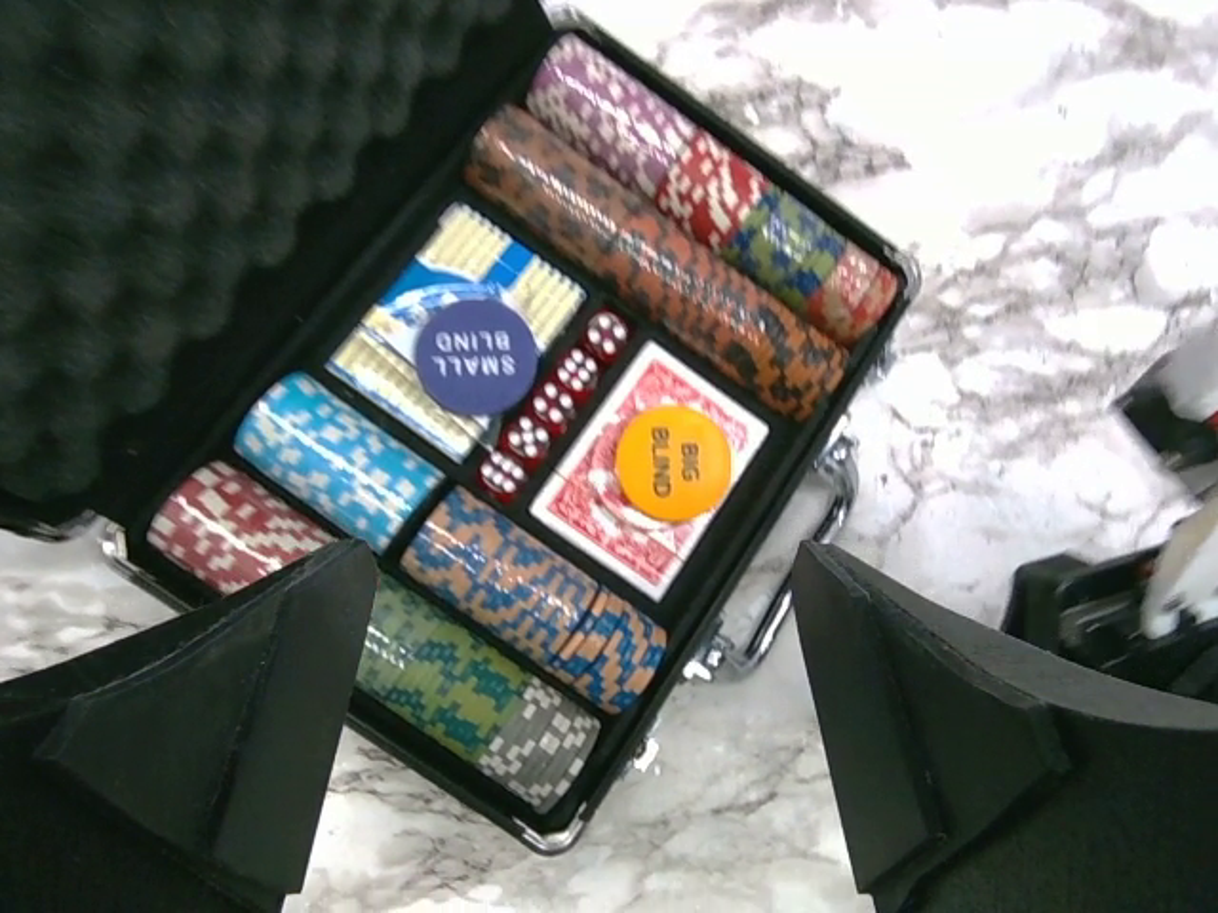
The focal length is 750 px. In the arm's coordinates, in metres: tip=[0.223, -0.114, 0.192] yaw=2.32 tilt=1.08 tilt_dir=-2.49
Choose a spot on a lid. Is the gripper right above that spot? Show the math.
Lid: at (204, 160)
Where the gripper would land: (529, 585)
Error right in the picture ≈ -0.109 m
Error up in the picture ≈ 0.128 m
Picture right, in the arm's axes = (cos(yaw), sin(yaw)) = (cos(2.32), sin(2.32)) = (-0.681, 0.732)
Picture up, in the arm's axes = (-sin(yaw), cos(yaw)) = (-0.732, -0.681)
Move = error right × picture right + error up × picture up = -0.109 × (-0.681, 0.732) + 0.128 × (-0.732, -0.681) = (-0.019, -0.167) m
Target = tip + move = (0.223, -0.114) + (-0.019, -0.167) = (0.204, -0.281) m
Distance to move = √((-0.019)² + (-0.167)²) = 0.168 m
Lined up (within 0.02 m)? 0.168 ≥ 0.02, so no
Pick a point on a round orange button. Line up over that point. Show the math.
Round orange button: at (674, 455)
Where the gripper would land: (529, 585)
Error right in the picture ≈ 0.059 m
Error up in the picture ≈ 0.053 m
Picture right, in the arm's axes = (cos(yaw), sin(yaw)) = (cos(2.32), sin(2.32)) = (-0.681, 0.732)
Picture up, in the arm's axes = (-sin(yaw), cos(yaw)) = (-0.732, -0.681)
Move = error right × picture right + error up × picture up = 0.059 × (-0.681, 0.732) + 0.053 × (-0.732, -0.681) = (-0.079, 0.007) m
Target = tip + move = (0.223, -0.114) + (-0.079, 0.007) = (0.144, -0.107) m
Distance to move = √((-0.079)² + 0.007²) = 0.079 m
Lined up to begin with (within 0.02 m)? 0.079 ≥ 0.02, so no
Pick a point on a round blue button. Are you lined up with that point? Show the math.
Round blue button: at (476, 350)
Where the gripper would land: (529, 585)
Error right in the picture ≈ -0.022 m
Error up in the picture ≈ 0.090 m
Picture right, in the arm's axes = (cos(yaw), sin(yaw)) = (cos(2.32), sin(2.32)) = (-0.681, 0.732)
Picture up, in the arm's axes = (-sin(yaw), cos(yaw)) = (-0.732, -0.681)
Move = error right × picture right + error up × picture up = -0.022 × (-0.681, 0.732) + 0.090 × (-0.732, -0.681) = (-0.051, -0.077) m
Target = tip + move = (0.223, -0.114) + (-0.051, -0.077) = (0.172, -0.191) m
Distance to move = √((-0.051)² + (-0.077)²) = 0.092 m
Lined up (within 0.02 m)? 0.092 ≥ 0.02, so no
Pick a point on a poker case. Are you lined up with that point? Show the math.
Poker case: at (467, 58)
Where the gripper would land: (529, 585)
Error right in the picture ≈ -0.031 m
Error up in the picture ≈ 0.215 m
Picture right, in the arm's axes = (cos(yaw), sin(yaw)) = (cos(2.32), sin(2.32)) = (-0.681, 0.732)
Picture up, in the arm's axes = (-sin(yaw), cos(yaw)) = (-0.732, -0.681)
Move = error right × picture right + error up × picture up = -0.031 × (-0.681, 0.732) + 0.215 × (-0.732, -0.681) = (-0.136, -0.169) m
Target = tip + move = (0.223, -0.114) + (-0.136, -0.169) = (0.087, -0.283) m
Distance to move = √((-0.136)² + (-0.169)²) = 0.217 m
Lined up (within 0.02 m)? 0.217 ≥ 0.02, so no
